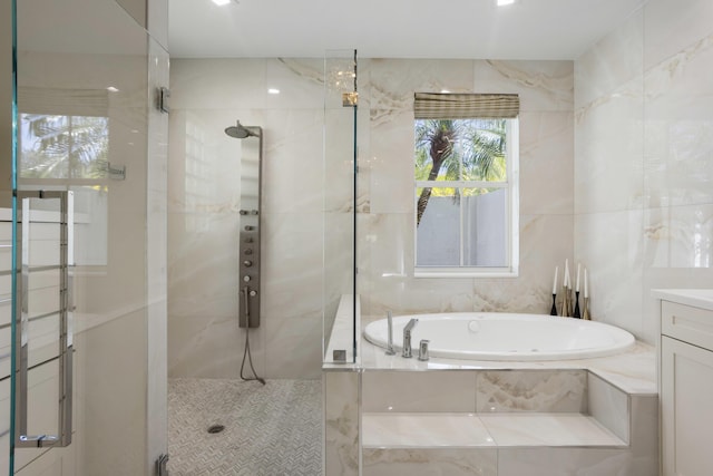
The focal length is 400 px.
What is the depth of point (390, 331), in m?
2.198
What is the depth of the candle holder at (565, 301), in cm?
308.0
